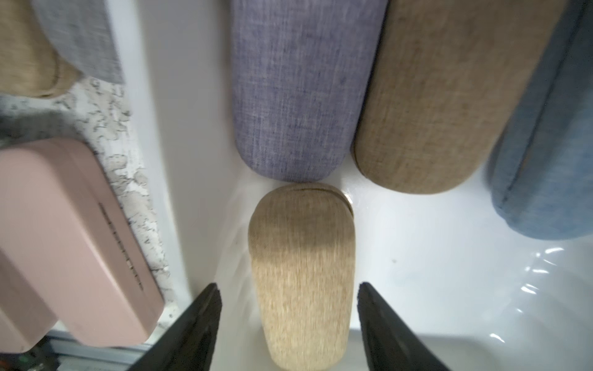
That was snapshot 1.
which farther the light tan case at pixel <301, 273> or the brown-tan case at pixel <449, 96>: The light tan case
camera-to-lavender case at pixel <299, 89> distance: 3.4 inches
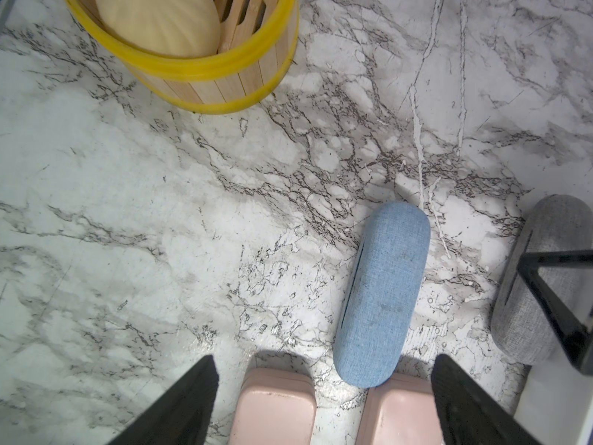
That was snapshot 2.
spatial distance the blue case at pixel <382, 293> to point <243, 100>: 7.7 inches
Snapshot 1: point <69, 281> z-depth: 5.8 inches
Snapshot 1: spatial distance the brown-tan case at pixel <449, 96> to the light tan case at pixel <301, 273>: 4.2 inches
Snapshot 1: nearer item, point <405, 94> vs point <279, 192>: Point <405, 94>
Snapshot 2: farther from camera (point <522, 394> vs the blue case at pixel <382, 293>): Point <522, 394>
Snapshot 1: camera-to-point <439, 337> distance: 7.3 inches
